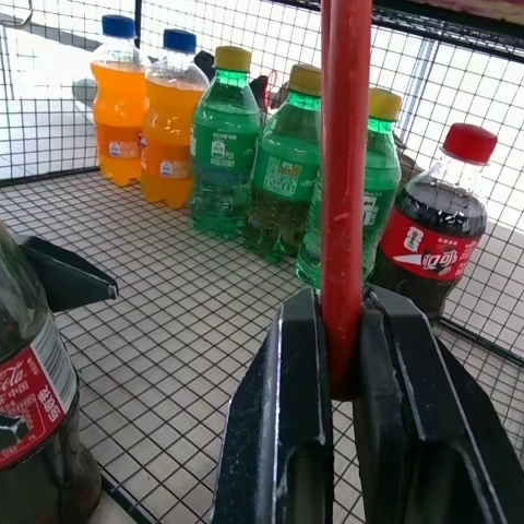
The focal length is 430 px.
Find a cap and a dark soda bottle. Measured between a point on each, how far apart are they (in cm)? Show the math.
Cap: at (468, 142), depth: about 26.1 cm
Dark soda bottle: at (437, 223), depth: about 27.3 cm
Offset in the image plane: about 5.1 cm
Depth offset = 27.3 - 26.1 = 1.2 cm
Straight-line distance = sqrt(offset in the image plane^2 + depth offset^2) = sqrt(5.1^2 + 1.2^2) = 5.2 cm
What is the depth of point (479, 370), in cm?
33.4
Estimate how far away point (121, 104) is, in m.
0.428
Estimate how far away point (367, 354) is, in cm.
7.1
